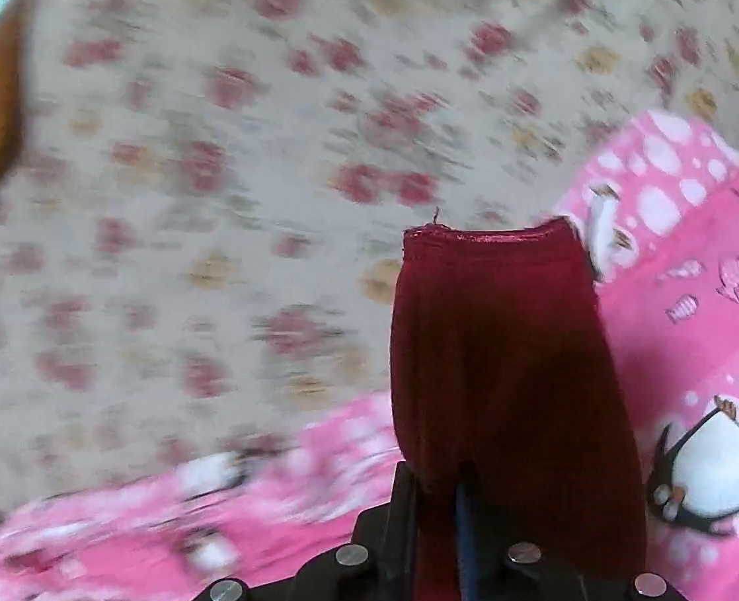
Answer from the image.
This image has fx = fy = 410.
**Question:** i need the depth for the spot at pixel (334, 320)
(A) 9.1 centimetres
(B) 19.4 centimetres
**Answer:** (B)

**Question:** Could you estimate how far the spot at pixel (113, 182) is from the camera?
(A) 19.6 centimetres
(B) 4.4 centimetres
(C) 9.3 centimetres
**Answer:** (A)

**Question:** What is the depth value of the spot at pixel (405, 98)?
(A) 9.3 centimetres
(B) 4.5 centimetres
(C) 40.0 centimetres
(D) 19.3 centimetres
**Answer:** (D)

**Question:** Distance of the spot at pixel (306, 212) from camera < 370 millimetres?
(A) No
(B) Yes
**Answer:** (B)

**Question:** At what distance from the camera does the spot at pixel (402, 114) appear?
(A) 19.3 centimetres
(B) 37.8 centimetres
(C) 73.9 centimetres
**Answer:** (A)

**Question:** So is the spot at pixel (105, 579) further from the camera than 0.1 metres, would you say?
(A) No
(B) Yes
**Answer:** (B)

